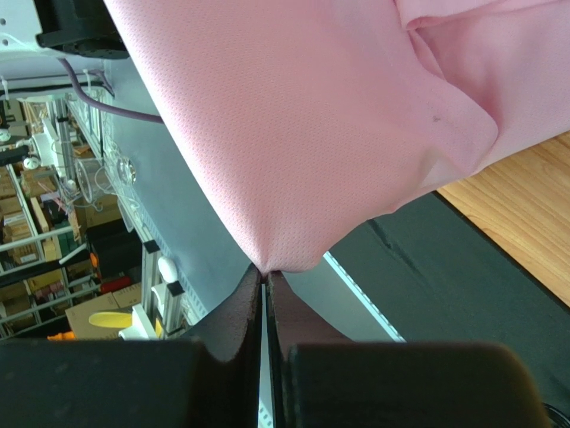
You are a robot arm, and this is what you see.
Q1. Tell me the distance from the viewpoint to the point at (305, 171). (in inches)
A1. 5.6

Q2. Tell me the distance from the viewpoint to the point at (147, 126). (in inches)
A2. 25.3

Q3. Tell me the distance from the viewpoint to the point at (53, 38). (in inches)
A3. 14.1

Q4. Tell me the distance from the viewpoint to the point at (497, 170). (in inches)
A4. 9.0

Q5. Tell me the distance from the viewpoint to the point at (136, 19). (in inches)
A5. 5.1

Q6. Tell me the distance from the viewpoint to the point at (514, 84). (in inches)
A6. 8.2

